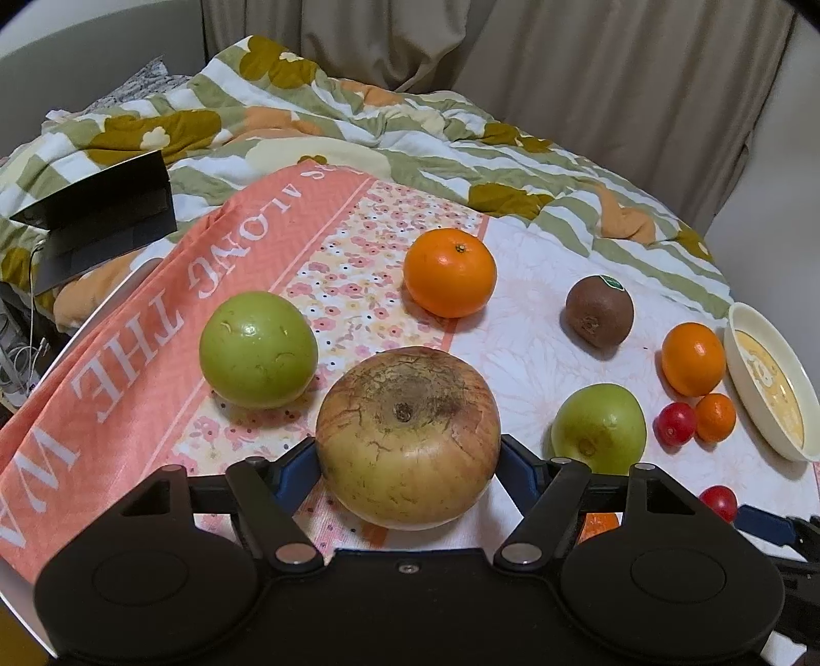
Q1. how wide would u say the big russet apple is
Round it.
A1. 6 cm

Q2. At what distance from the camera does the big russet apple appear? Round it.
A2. 12 cm

